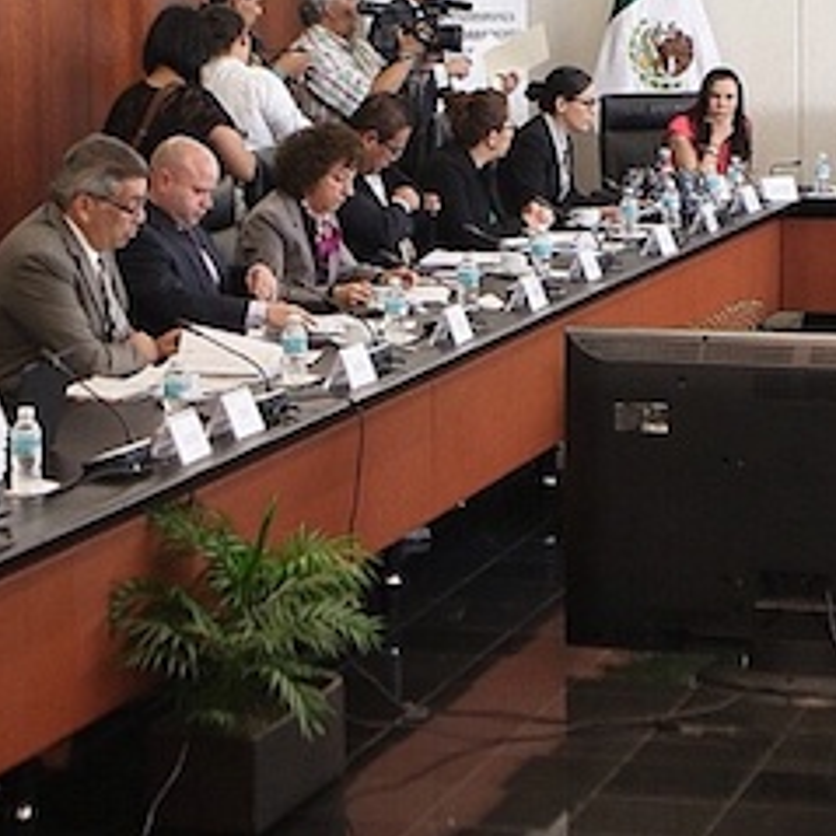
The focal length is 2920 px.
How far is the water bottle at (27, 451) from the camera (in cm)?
536.7
